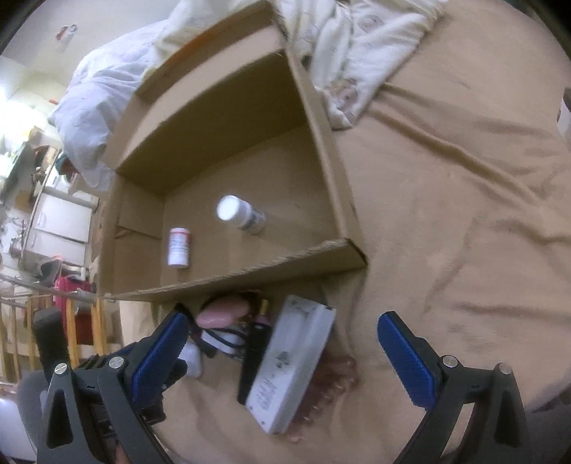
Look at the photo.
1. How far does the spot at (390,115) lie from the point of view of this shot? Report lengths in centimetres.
20 cm
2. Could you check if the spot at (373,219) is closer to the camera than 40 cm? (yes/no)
Yes
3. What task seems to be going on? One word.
Packing
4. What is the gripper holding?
The gripper doesn't appear to be holding anything.
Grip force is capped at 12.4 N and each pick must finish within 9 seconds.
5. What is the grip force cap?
The grip force is capped at 12.4 N.
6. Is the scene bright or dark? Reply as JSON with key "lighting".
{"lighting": "bright"}
